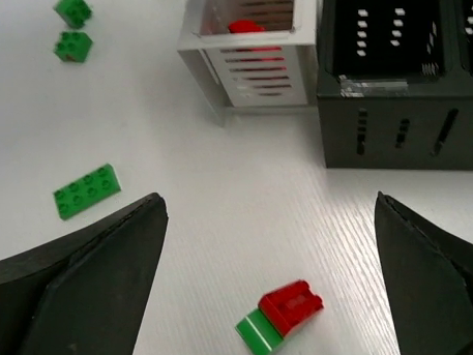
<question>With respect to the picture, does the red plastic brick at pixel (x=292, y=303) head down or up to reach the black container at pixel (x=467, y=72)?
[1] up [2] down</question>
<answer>1</answer>
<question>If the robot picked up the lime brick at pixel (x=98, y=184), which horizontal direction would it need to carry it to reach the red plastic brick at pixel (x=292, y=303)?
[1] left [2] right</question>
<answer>2</answer>
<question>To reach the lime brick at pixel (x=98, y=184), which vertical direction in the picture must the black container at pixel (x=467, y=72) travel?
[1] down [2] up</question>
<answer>1</answer>
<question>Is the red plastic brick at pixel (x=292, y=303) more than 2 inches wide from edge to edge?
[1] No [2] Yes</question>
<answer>1</answer>
